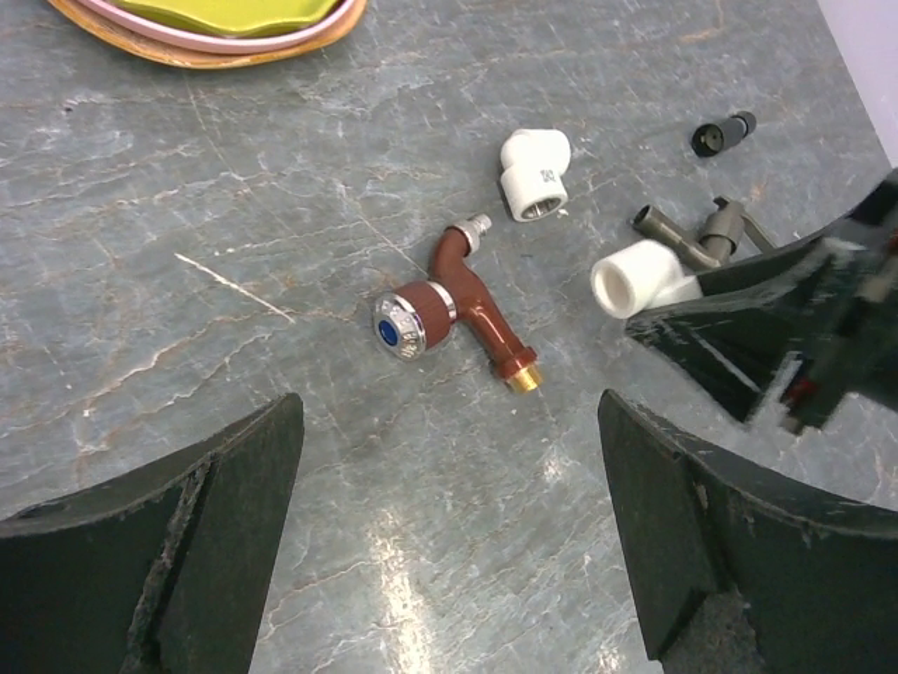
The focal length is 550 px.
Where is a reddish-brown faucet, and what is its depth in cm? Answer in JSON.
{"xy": [416, 315], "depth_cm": 28.2}
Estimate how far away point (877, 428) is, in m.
0.475
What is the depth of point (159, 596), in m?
0.079
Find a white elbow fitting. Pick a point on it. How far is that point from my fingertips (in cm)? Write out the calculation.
Where the fingertips would meet: at (450, 407), depth ≈ 14.9 cm
White elbow fitting: at (535, 153), depth ≈ 35.5 cm
Ahead = object depth - fingertip depth = 35.5 - 14.9 = 20.6 cm
Right of the fingertips ≈ 5.2 cm
Down from the fingertips ≈ -13.8 cm
Total distance = sqrt(ahead^2 + right^2 + down^2) = sqrt(20.6^2 + 5.2^2 + (-13.8)^2) = 25.3 cm
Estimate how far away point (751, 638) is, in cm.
7.5
